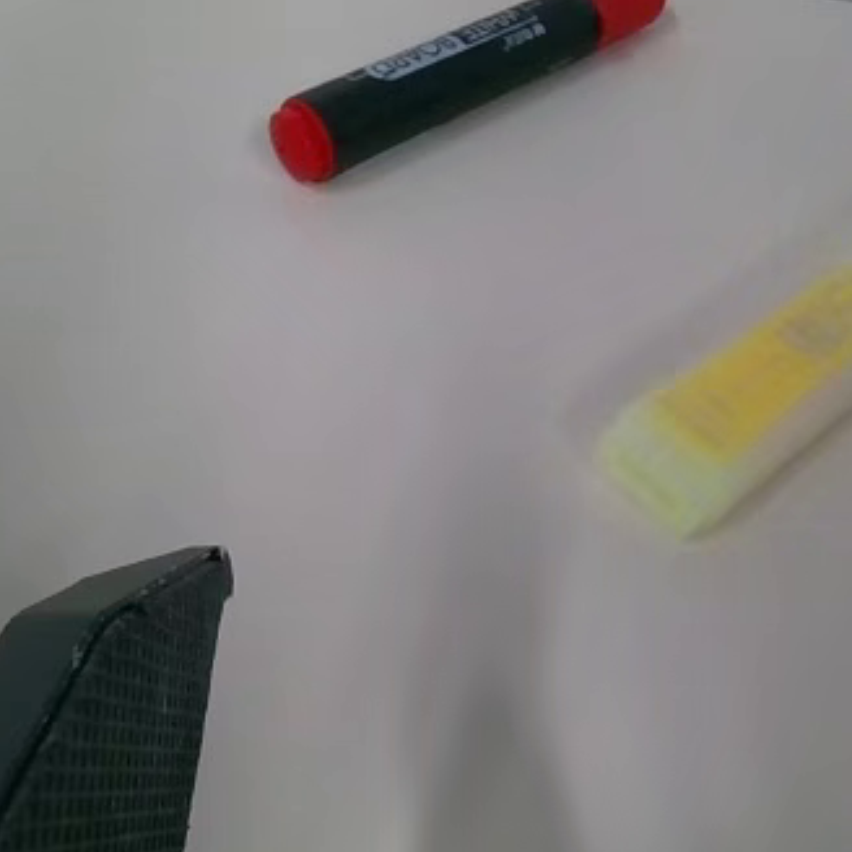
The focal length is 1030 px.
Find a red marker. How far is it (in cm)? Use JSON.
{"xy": [466, 71], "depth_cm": 23.2}
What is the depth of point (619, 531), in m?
0.172
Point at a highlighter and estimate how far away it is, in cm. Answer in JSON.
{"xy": [816, 354], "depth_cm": 18.9}
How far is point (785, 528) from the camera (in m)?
0.175
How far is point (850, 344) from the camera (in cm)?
19.1
